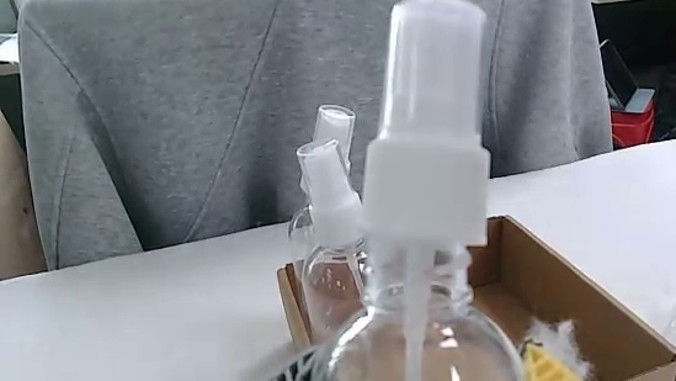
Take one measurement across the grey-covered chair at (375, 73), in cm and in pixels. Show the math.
True size ≈ 50.9 cm
Edges: (26, 132), (596, 37)
Size in the image = √((596 − 26)² + (132 − 37)²) = 578 px
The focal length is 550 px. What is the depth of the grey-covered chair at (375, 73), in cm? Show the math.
Distance from the camera = focal length × true size / size in the image = 550 × 50.9 / 578 = 48.4 cm
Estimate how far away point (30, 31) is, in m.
0.401
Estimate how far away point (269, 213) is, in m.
0.510
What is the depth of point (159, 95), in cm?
43.7
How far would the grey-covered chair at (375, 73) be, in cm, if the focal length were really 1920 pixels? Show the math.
Distance from the camera = focal length × true size / size in the image = 1920 × 50.9 / 578 = 169.1 cm
